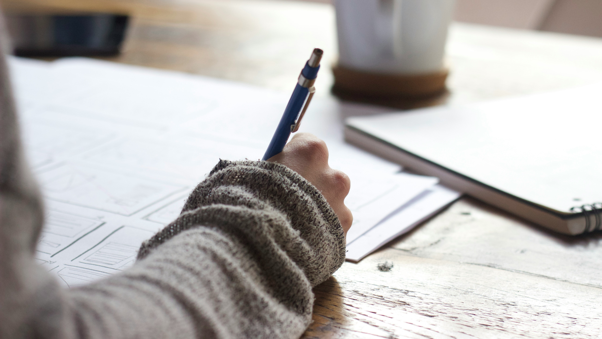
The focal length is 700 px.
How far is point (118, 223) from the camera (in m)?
0.517
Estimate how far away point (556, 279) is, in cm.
46.4
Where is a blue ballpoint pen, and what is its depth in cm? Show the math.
Pixel: (296, 105)
Opposite edges: (266, 159), (320, 49)
Span in pixels = sqrt((320 - 266)**2 + (159 - 49)**2) = 123 px
True span ~ 8.2 cm
Distance = focal length * true span / span in pixels = 700 * 8.2 / 123 = 46.7 cm
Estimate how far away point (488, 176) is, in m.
0.562
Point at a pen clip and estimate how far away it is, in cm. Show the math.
Pixel: (303, 111)
Opposite edges: (292, 132), (314, 87)
Span in pixels = sqrt((314 - 292)**2 + (132 - 87)**2) = 50 px
True span ~ 3.4 cm
Distance = focal length * true span / span in pixels = 700 * 3.4 / 50 = 47.6 cm
